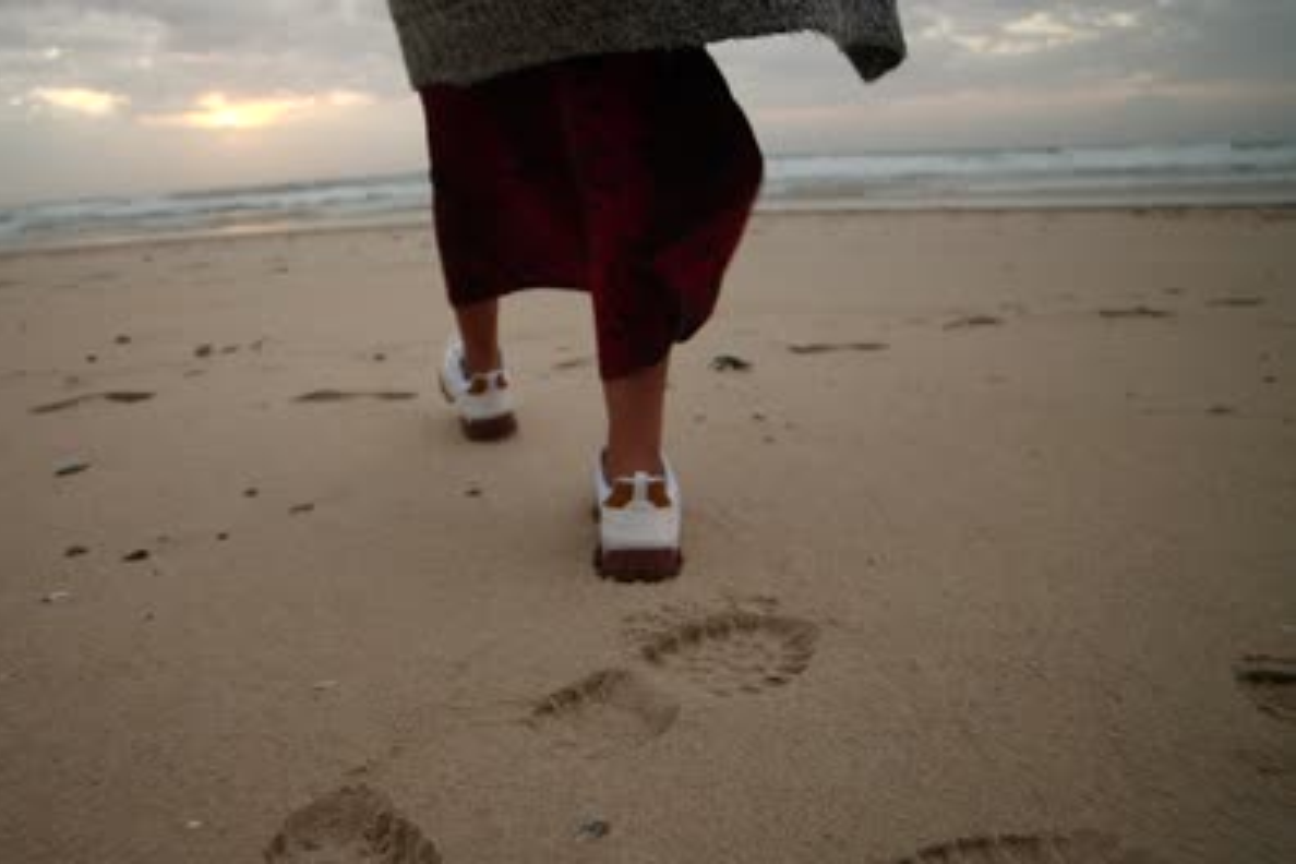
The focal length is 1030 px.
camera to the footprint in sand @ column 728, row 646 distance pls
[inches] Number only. 40.7
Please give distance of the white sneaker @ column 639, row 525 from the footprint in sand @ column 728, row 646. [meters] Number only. 0.171
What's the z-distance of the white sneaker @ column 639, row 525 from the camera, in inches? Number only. 44.8
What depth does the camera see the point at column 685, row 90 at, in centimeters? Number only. 104.6
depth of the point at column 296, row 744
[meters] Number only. 0.911
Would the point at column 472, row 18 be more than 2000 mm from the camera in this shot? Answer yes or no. no
